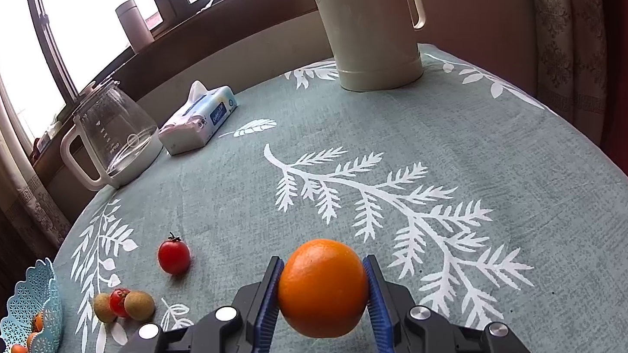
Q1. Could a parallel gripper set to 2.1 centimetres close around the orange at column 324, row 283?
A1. no

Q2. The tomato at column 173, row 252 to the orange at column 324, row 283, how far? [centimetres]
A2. About 15.6 centimetres, straight-line.

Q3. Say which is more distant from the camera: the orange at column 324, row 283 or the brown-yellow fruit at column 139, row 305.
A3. The brown-yellow fruit, I'd say.

